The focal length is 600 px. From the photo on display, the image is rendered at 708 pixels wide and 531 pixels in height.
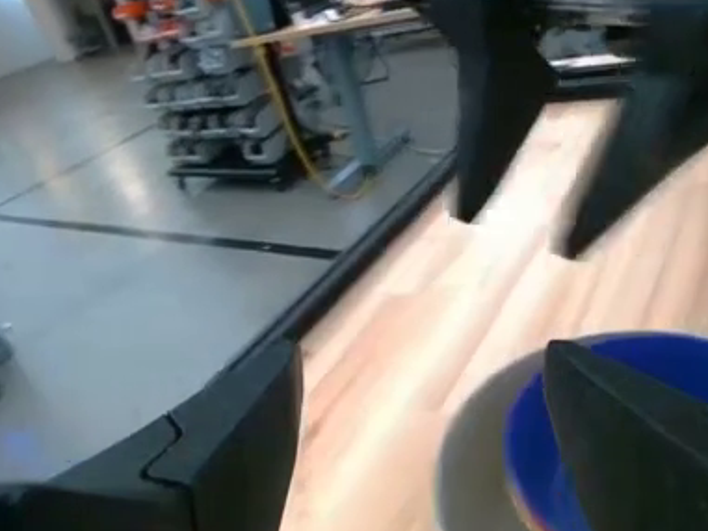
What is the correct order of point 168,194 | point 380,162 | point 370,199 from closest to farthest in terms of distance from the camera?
point 370,199 → point 380,162 → point 168,194

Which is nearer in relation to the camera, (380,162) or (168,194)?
(380,162)

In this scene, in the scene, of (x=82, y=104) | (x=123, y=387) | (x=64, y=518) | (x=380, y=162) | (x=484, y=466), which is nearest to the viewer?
(x=64, y=518)

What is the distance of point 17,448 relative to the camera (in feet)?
6.28

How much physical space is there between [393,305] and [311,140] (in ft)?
9.87

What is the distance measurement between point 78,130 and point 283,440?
565.5 centimetres

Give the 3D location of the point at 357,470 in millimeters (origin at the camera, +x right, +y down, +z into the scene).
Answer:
(2, 113, 329)

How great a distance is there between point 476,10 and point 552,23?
0.03 m

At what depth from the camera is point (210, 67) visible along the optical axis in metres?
3.09

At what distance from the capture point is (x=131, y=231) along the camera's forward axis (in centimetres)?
326.7

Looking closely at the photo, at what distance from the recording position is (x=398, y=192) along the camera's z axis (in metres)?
2.79

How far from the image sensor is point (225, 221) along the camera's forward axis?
10.011ft

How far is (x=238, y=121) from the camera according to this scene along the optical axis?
3244 mm

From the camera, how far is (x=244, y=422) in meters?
0.07

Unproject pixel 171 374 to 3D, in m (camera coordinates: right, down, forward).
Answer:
(-0.609, 0.364, 2.031)

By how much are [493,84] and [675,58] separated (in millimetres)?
56

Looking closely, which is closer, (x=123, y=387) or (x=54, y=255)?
(x=123, y=387)

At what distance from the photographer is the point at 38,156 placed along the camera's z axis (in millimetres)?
4847

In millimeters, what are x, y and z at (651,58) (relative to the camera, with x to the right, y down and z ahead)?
(84, -58, 165)

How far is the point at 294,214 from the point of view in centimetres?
289.7

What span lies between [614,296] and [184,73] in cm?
324.3

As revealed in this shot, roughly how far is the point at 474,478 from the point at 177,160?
3.70 metres

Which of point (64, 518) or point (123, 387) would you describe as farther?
point (123, 387)
